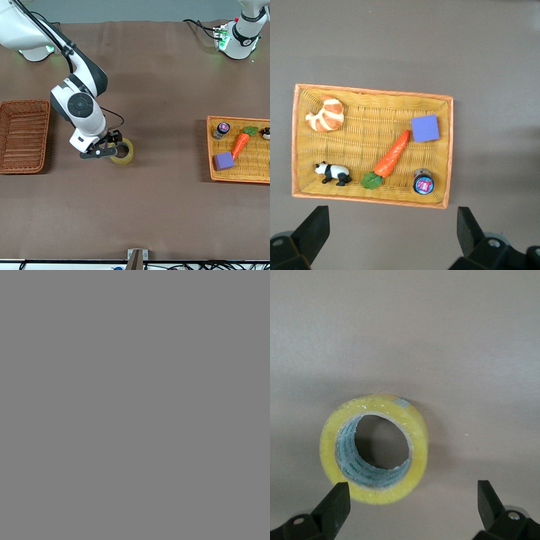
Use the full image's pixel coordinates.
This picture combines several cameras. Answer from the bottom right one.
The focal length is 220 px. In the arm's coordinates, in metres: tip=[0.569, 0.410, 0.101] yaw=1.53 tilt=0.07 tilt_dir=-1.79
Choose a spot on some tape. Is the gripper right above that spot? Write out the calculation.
Tape: at (375, 492)
Where the gripper would land: (420, 459)
Offset right in the image ≈ -0.048 m
Offset up in the image ≈ -0.036 m
Image right, in the arm's axes = (cos(yaw), sin(yaw)) = (cos(1.53), sin(1.53)) = (0.041, 0.999)
Image up, in the arm's axes = (-sin(yaw), cos(yaw)) = (-0.999, 0.041)
Move = offset right × image right + offset up × image up = -0.048 × (0.041, 0.999) + (-0.036) × (-0.999, 0.041) = (0.034, -0.049) m
Target = tip + move = (0.569, 0.410) + (0.034, -0.049) = (0.603, 0.361) m
Length of the move = √(0.034² + (-0.049)²) = 0.060 m
Lined up (within 0.02 m)? 0.060 ≥ 0.02, so no
